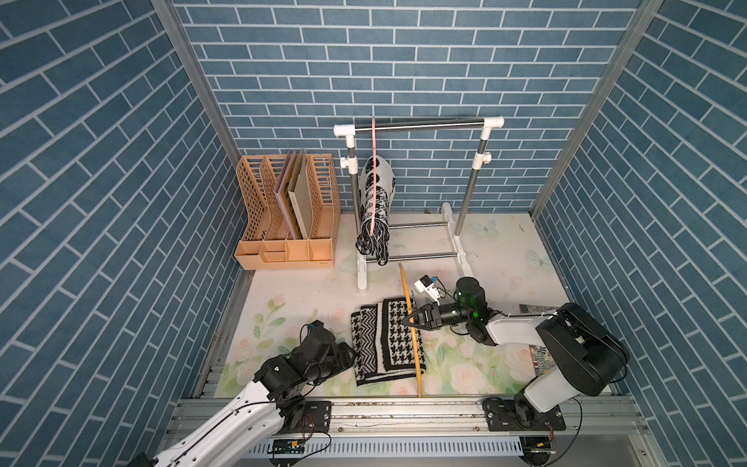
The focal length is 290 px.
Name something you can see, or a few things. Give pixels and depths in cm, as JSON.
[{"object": "beige folder", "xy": [300, 197], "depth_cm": 89.6}, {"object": "white and steel clothes rack", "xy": [461, 254], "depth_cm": 105.2}]
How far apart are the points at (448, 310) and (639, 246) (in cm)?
53.3
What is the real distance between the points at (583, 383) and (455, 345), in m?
0.442
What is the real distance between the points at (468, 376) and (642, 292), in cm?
51.3
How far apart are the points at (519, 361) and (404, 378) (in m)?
0.347
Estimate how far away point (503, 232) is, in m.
1.187
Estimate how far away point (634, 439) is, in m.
0.730
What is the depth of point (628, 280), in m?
0.788
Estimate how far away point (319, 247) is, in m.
1.038
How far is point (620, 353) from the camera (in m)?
0.468
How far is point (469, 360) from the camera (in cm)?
84.7
